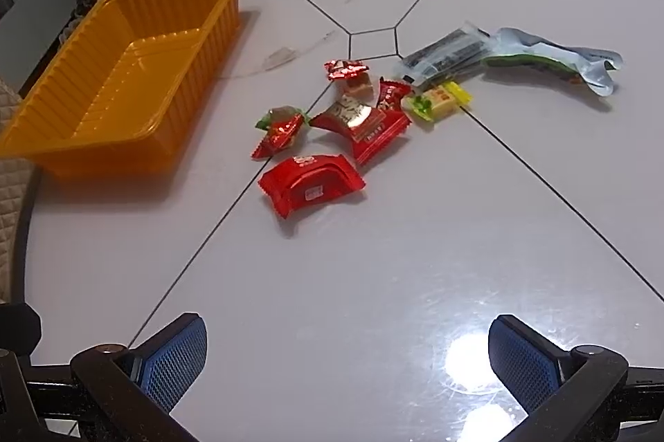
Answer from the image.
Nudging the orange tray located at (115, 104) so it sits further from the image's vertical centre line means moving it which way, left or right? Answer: Left
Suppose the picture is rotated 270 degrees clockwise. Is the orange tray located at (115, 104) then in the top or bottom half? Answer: Bottom
